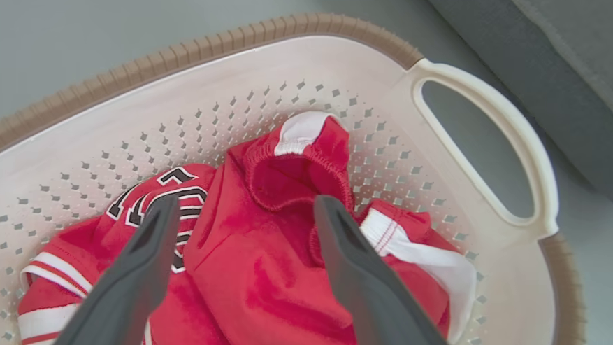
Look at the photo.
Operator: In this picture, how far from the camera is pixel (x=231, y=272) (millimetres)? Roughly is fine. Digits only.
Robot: 178
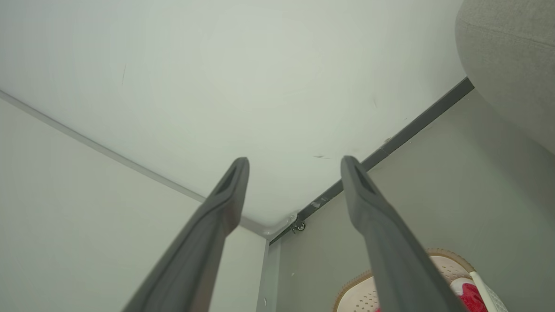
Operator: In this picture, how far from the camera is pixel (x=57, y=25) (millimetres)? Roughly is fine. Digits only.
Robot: 691
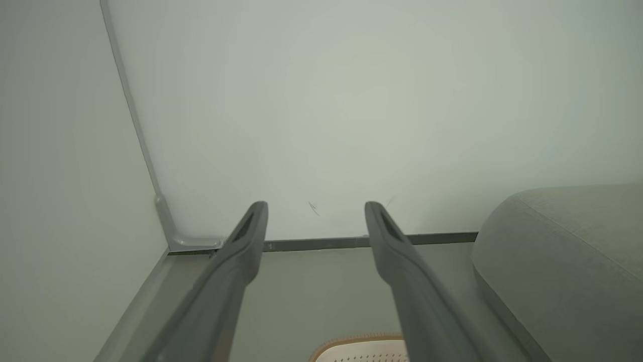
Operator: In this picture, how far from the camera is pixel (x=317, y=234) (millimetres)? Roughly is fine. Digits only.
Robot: 891
